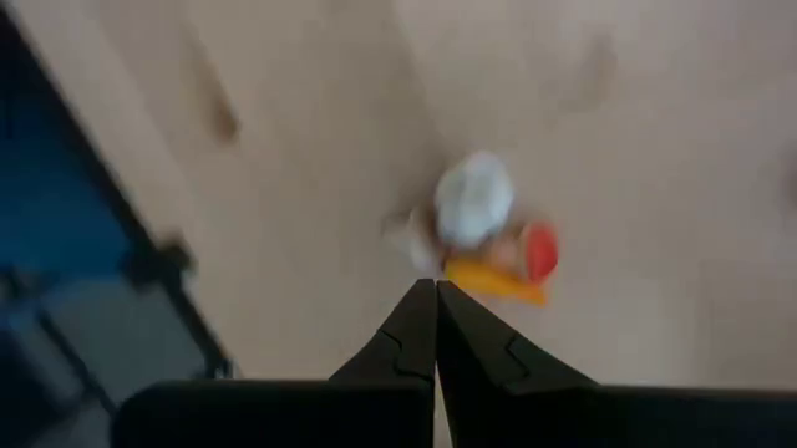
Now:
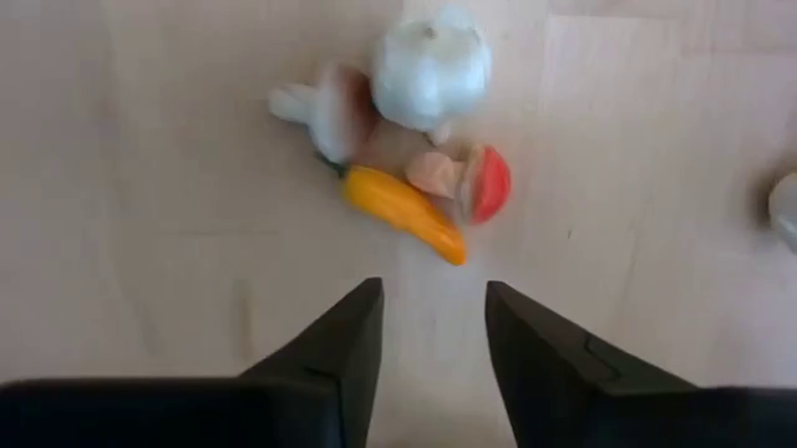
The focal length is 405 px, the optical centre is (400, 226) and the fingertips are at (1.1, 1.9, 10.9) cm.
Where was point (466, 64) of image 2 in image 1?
[489, 201]
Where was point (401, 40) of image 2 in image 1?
[449, 191]
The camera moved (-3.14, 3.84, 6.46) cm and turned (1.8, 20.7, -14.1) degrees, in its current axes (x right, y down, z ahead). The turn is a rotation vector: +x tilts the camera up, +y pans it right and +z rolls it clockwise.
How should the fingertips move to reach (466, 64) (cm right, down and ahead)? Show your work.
Same point in image 1: (489, 201)
Lens distortion: small
With the camera's turn undone = (489, 201) rotated by (-1.8, -20.7, 14.1) degrees = (344, 218)
Parallax in y = 218 − 64 = 154 px
Pixels from centre = 218 − 226 = -8 px
Depth = (focal length × move down − pixels from centre × move ahead) ÷ parallax = (405 × 3.84 − (-8) × 6.46) ÷ 154 = (1555.2 − (-51.68)) ÷ 154 = 1606.88 ÷ 154 = 10.4 cm
Right of the camera = (x − centre x) × depth ÷ focal length = (466 − 400) × 10.4 ÷ 405 = 1.7 cm
Down from the camera = (y − centre y) × depth ÷ focal length = (64 − 226) × 10.4 ÷ 405 = -4.2 cm
From the fingertips = (right, down, depth) − fingertips = (1.7, -4.2, 10.4) − (1.1, 1.9, 10.9) = (0.6, -6.1, -0.5) cm
If I closed now, would that point be between the fingertips? no
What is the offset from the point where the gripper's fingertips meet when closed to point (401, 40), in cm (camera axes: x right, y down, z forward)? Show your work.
Same point in image 1: (449, 191)
Lens distortion: small
With the camera's turn undone = (449, 191) rotated by (-1.8, -20.7, 14.1) degrees = (308, 198)
Parallax in y = 198 − 40 = 158 px
Pixels from centre = 198 − 226 = -28 px
Depth = (focal length × move down − pixels from centre × move ahead) ÷ parallax = (405 × 3.84 − (-28) × 6.46) ÷ 158 = (1555.2 − (-180.88)) ÷ 158 = 1736.08 ÷ 158 = 11.0 cm
Right of the camera = (x − centre x) × depth ÷ focal length = (401 − 400) × 11.0 ÷ 405 = 0.0 cm
Down from the camera = (y − centre y) × depth ÷ focal length = (40 − 226) × 11.0 ÷ 405 = -5.1 cm
From the fingertips = (right, down, depth) − fingertips = (0.0, -5.1, 11.0) − (1.1, 1.9, 10.9) = (-1.1, -7.0, 0.1) cm
If I closed now, would that point be between the fingertips? no
